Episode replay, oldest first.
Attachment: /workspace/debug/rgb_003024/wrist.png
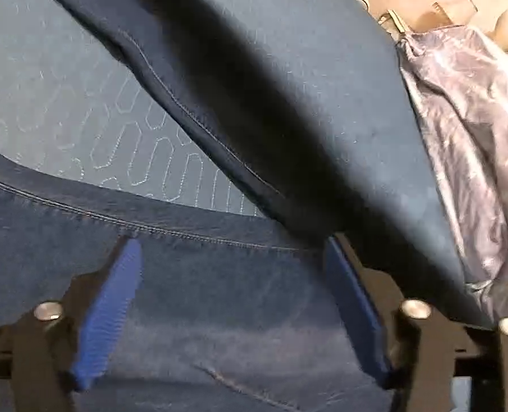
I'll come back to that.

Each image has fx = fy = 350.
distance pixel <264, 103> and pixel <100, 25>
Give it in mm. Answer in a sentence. The straight-line distance between pixel <264, 103> and pixel <100, 25> is 235 millimeters.
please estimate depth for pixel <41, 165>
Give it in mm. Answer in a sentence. From where the picture was taken, pixel <41, 165> is about 240 millimeters away.
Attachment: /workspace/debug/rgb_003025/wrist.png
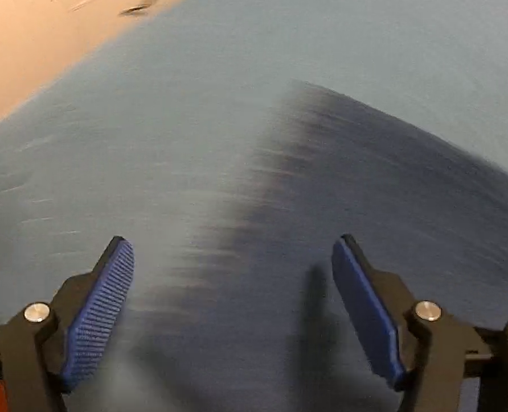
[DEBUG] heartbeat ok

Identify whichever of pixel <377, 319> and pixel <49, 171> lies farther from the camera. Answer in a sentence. As for pixel <377, 319> and pixel <49, 171>, the farther away is pixel <49, 171>.
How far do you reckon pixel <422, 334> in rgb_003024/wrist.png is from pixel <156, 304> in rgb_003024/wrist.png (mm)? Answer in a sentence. The actual distance between pixel <422, 334> in rgb_003024/wrist.png and pixel <156, 304> in rgb_003024/wrist.png is close to 227 millimeters.
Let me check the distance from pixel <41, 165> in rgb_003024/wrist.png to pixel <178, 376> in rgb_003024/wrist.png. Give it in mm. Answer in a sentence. The actual distance between pixel <41, 165> in rgb_003024/wrist.png and pixel <178, 376> in rgb_003024/wrist.png is close to 195 millimeters.
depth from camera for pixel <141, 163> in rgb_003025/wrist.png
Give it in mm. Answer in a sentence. The photo places pixel <141, 163> in rgb_003025/wrist.png at a depth of 216 millimeters.
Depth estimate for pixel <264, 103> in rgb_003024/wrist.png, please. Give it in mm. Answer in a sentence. Pixel <264, 103> in rgb_003024/wrist.png lies at roughly 461 millimeters from the camera.
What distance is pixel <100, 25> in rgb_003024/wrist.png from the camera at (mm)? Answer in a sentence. The estimated depth of pixel <100, 25> in rgb_003024/wrist.png from the camera is 323 millimeters.
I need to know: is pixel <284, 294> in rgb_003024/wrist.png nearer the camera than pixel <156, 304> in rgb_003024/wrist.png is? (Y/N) N
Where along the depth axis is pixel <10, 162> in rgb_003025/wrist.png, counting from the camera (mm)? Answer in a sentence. The camera's distance to pixel <10, 162> in rgb_003025/wrist.png comes out to 221 millimeters.
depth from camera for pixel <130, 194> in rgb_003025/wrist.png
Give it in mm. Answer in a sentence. By my estimate, pixel <130, 194> in rgb_003025/wrist.png is 203 millimeters from the camera.
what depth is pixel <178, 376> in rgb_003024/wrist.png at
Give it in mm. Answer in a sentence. The depth of pixel <178, 376> in rgb_003024/wrist.png is 250 millimeters.
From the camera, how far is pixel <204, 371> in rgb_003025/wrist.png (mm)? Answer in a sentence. The distance from the camera to pixel <204, 371> in rgb_003025/wrist.png is 149 millimeters.
